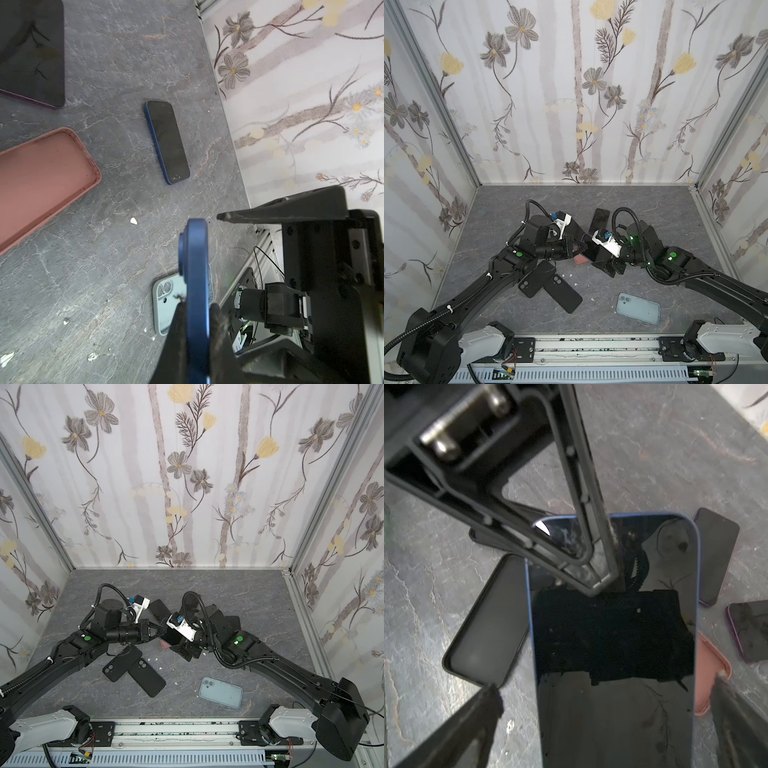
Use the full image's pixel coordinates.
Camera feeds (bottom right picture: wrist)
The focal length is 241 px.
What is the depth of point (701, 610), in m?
0.323
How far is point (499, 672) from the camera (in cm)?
26.9
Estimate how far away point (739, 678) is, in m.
0.289
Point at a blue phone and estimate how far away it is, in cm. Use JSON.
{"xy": [613, 651], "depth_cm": 10.3}
